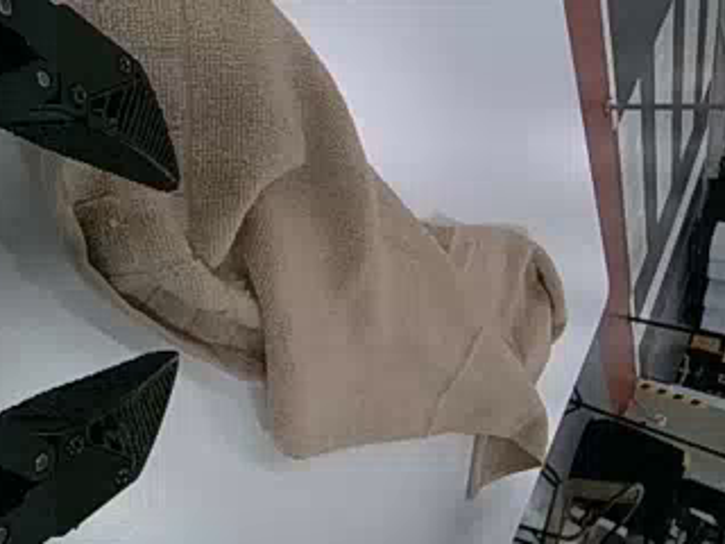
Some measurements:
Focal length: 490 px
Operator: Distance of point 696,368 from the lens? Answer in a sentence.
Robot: The distance between the lens and point 696,368 is 361in.
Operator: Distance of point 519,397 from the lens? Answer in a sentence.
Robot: The distance between the lens and point 519,397 is 21in.
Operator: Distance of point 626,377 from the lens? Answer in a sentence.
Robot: The distance between the lens and point 626,377 is 229in.
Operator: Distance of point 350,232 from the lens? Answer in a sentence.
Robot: The distance between the lens and point 350,232 is 11in.
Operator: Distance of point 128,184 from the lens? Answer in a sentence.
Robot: The distance between the lens and point 128,184 is 8in.
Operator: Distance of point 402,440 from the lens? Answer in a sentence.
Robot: The distance between the lens and point 402,440 is 18in.
